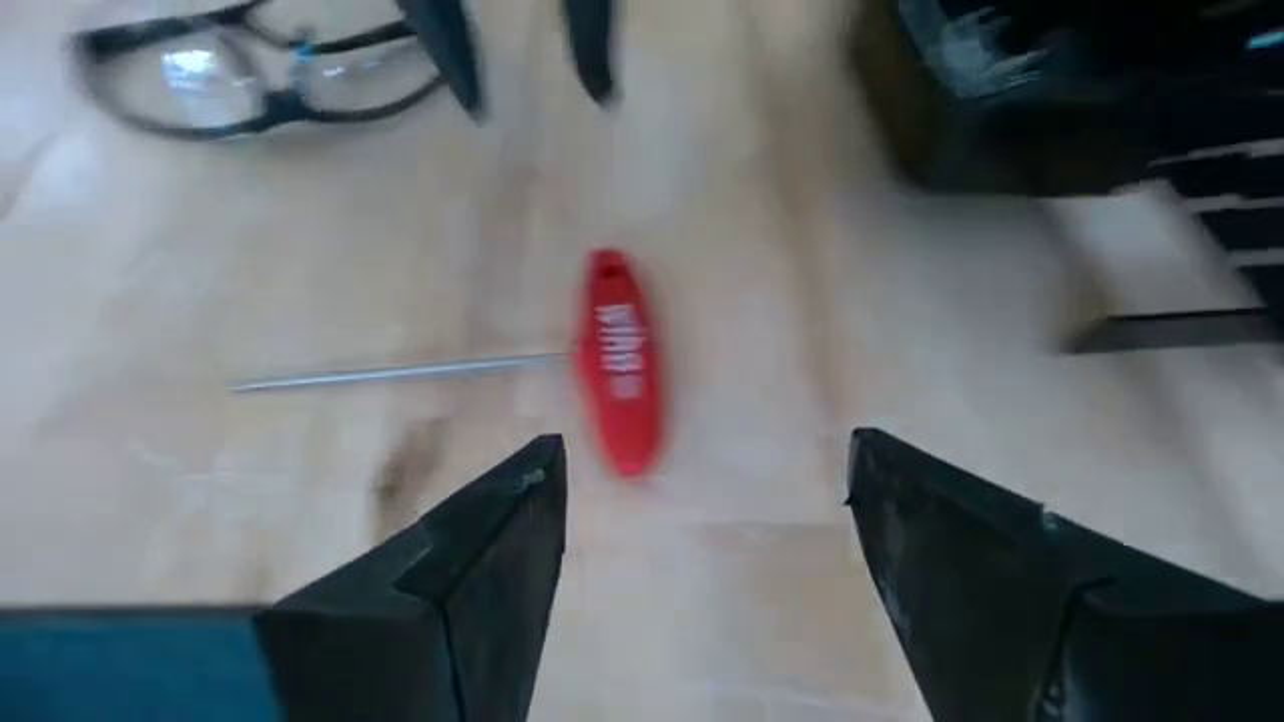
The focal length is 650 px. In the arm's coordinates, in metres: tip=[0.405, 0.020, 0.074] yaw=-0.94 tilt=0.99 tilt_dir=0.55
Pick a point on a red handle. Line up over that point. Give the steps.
Red handle: pixel (616, 353)
Spot straight below the gripper: (644, 597)
Gap right in the picture: about -0.010 m
Gap up in the picture: about 0.066 m
Picture right, in the arm's axes = (cos(yaw), sin(yaw)) = (cos(-0.94), sin(-0.94)) = (0.590, -0.808)
Picture up, in the arm's axes = (-sin(yaw), cos(yaw)) = (0.808, 0.590)
Move = gap right * picture right + gap up * picture up = -0.010 * (0.590, -0.808) + 0.066 * (0.808, 0.590) = (0.047, 0.047) m
Target = tip + move = (0.405, 0.020) + (0.047, 0.047) = (0.452, 0.067) m
Length of the move = sqrt(0.047^2 + 0.047^2) = 0.066 m
Lined up before the move (within 0.02 m)? 0.066 >= 0.02, so no
